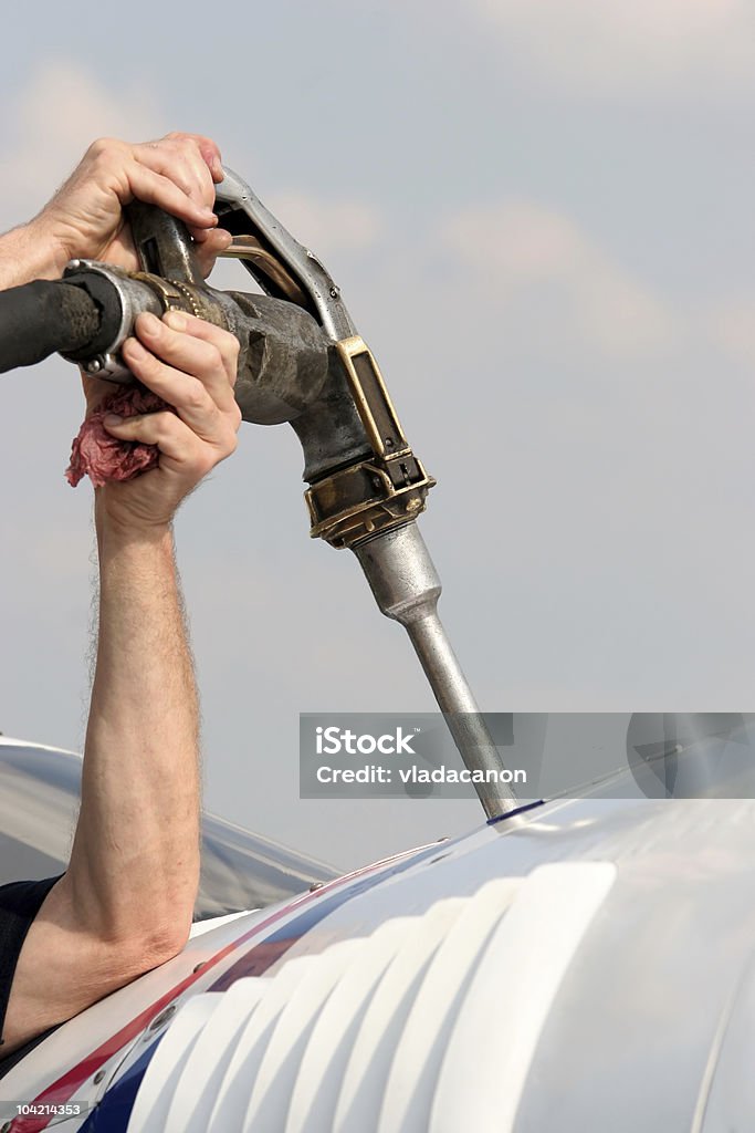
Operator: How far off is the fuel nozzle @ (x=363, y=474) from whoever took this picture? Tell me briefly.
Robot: Maybe 4.5 ft.
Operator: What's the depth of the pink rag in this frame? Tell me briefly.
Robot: I'd say 4.4 ft.
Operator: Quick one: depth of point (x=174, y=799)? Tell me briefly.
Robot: It's roughly 5.1 ft from the lens.
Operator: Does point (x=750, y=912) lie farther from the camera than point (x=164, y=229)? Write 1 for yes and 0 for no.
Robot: 0
